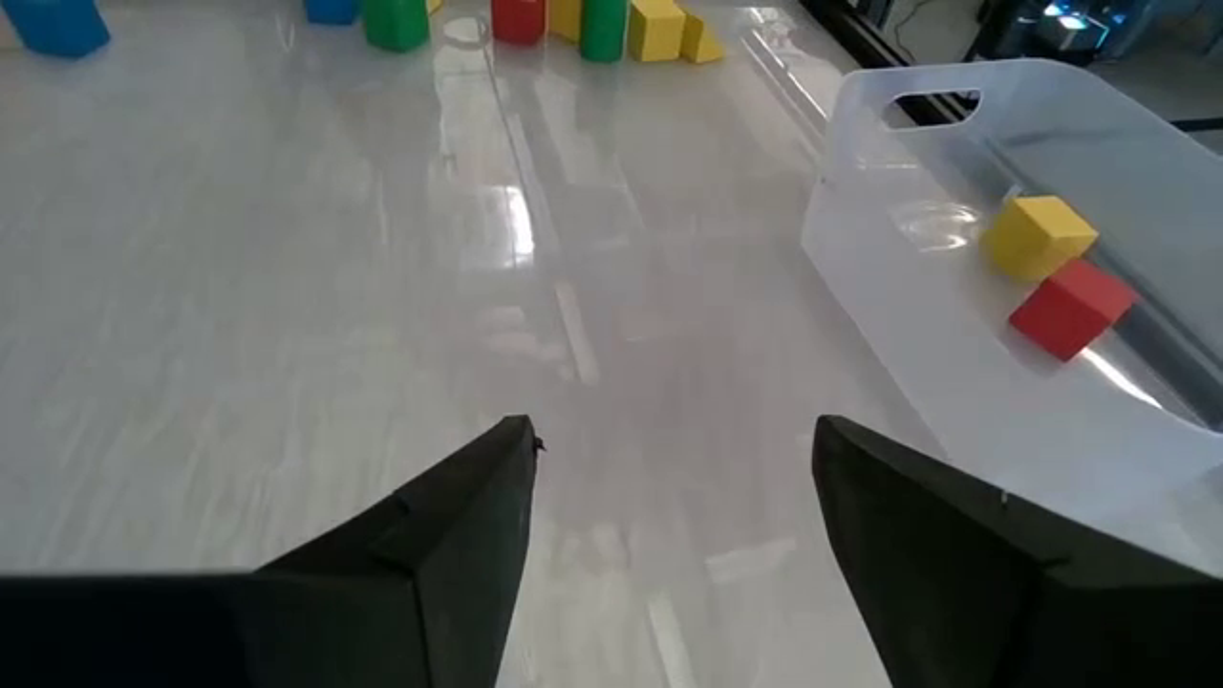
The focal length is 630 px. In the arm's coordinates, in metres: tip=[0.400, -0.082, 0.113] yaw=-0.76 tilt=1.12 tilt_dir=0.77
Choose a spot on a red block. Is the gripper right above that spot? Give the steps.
Red block: pixel (1080, 299)
Going straight down, the gripper lands at: (611, 658)
Error right in the picture ≈ 0.199 m
Error up in the picture ≈ 0.136 m
Picture right, in the arm's axes = (cos(yaw), sin(yaw)) = (cos(-0.76), sin(-0.76)) = (0.725, -0.689)
Picture up, in the arm's axes = (-sin(yaw), cos(yaw)) = (0.689, 0.725)
Move = error right × picture right + error up × picture up = 0.199 × (0.725, -0.689) + 0.136 × (0.689, 0.725) = (0.238, -0.039) m
Target = tip + move = (0.400, -0.082) + (0.238, -0.039) = (0.638, -0.121) m
Distance to move = √(0.238² + (-0.039)²) = 0.241 m
Lined up (within 0.02 m)? 0.241 ≥ 0.02, so no
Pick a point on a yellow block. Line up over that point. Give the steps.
Yellow block: pixel (1038, 236)
Going straight down, the gripper lands at: (611, 658)
Error right in the picture ≈ 0.204 m
Error up in the picture ≈ 0.183 m
Picture right, in the arm's axes = (cos(yaw), sin(yaw)) = (cos(-0.76), sin(-0.76)) = (0.725, -0.689)
Picture up, in the arm's axes = (-sin(yaw), cos(yaw)) = (0.689, 0.725)
Move = error right × picture right + error up × picture up = 0.204 × (0.725, -0.689) + 0.183 × (0.689, 0.725) = (0.274, -0.008) m
Target = tip + move = (0.400, -0.082) + (0.274, -0.008) = (0.674, -0.090) m
Distance to move = √(0.274² + (-0.008)²) = 0.274 m
Lined up before the move (within 0.02 m)? 0.274 ≥ 0.02, so no
